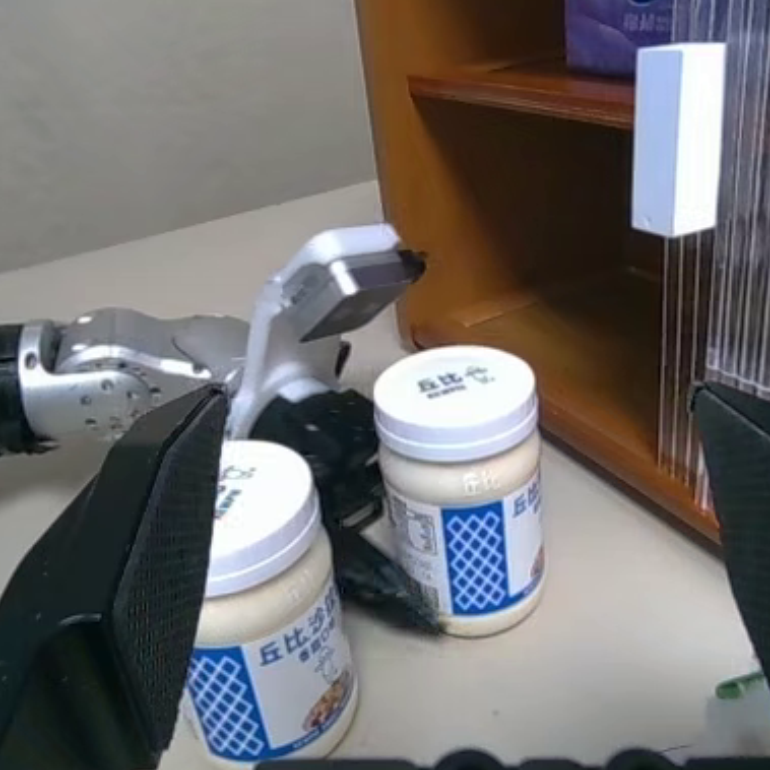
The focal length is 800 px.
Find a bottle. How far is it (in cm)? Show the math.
Pixel: (458, 405)
Edges: (453, 346), (468, 634)
Apparent size = √((468 - 453)² + (634 - 346)²) = 288 px
Real size ≈ 10.2 cm
Depth = focal length × real size / apparent size = 800 × 10.2 / 288 = 28.3 cm
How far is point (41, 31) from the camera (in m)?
0.89
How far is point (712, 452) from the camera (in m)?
0.11
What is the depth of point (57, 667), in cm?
6.6
